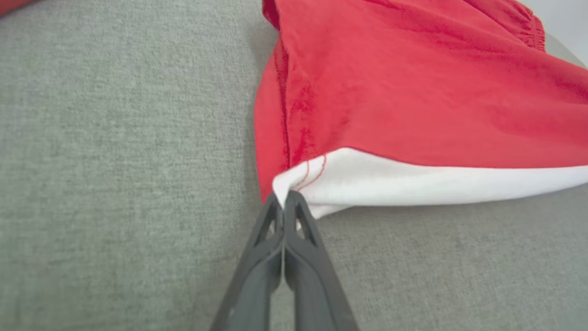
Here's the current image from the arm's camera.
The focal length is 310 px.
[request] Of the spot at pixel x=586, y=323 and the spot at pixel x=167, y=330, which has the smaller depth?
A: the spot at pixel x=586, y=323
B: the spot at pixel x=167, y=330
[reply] B
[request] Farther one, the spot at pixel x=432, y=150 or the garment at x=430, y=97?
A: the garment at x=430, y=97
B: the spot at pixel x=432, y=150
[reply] A
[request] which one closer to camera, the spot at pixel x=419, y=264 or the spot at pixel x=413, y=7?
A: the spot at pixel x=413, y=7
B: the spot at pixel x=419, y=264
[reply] B
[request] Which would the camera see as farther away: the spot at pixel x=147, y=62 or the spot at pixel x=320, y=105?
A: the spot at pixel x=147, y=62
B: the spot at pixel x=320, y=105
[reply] B
